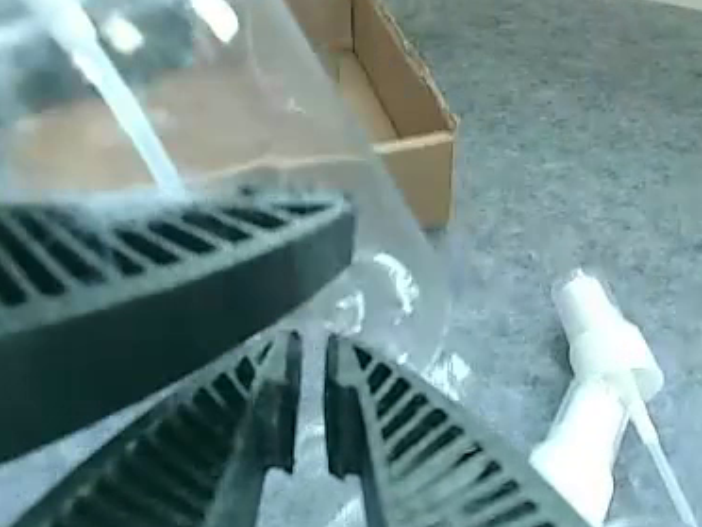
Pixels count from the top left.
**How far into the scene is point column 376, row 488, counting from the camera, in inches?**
4 inches

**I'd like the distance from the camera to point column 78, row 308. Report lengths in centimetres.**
8 centimetres

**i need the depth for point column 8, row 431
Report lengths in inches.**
3 inches

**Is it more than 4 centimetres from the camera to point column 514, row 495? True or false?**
true

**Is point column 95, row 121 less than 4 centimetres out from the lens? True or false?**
false

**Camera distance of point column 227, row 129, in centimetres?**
10 centimetres

